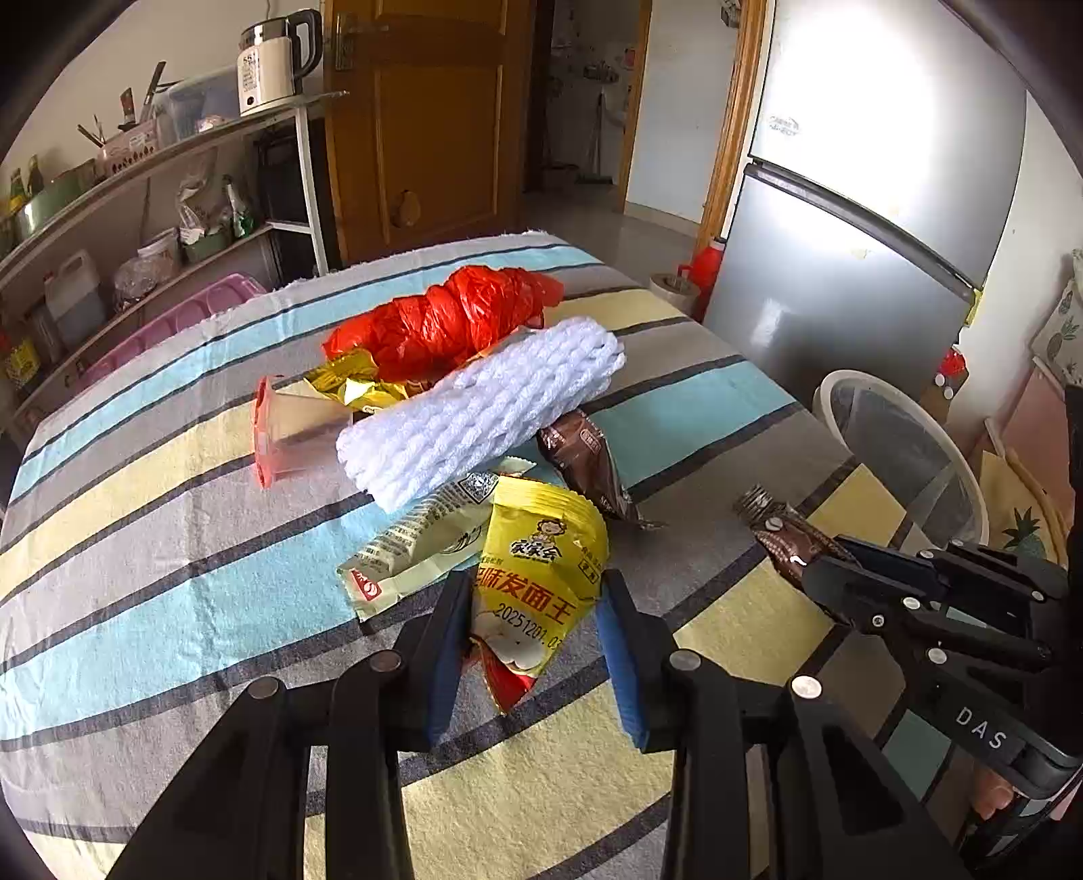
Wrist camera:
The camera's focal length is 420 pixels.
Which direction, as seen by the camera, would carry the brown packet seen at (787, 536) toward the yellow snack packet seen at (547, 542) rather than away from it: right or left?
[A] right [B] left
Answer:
B
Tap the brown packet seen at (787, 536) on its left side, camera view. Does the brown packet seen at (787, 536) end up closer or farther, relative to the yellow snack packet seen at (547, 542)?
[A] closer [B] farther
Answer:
B
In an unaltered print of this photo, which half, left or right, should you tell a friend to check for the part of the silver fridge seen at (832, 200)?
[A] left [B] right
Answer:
B
